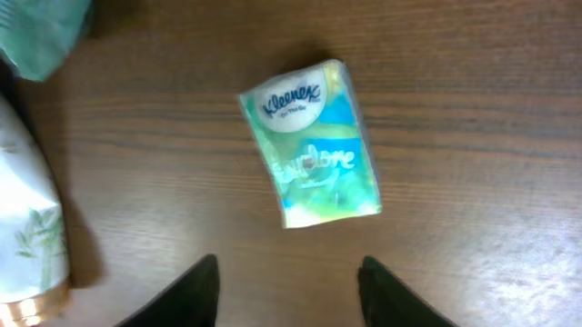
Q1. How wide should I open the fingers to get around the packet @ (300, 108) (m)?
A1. Looks like 0.050 m.

